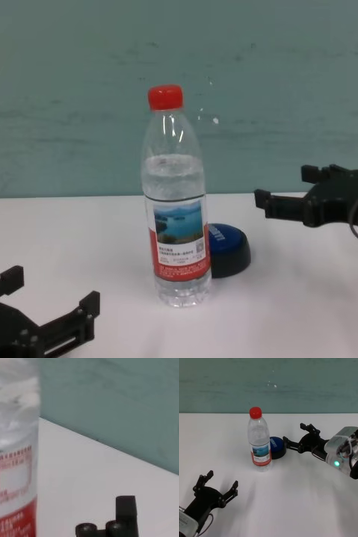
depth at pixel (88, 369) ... 55.3 cm
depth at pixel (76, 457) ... 51.4 cm
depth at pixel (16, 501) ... 20.8 cm
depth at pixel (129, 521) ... 15.6 cm
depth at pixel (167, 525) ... 38.8 cm
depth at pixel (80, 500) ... 41.9 cm
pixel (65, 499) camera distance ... 41.8 cm
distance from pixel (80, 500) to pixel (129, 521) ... 26.5 cm
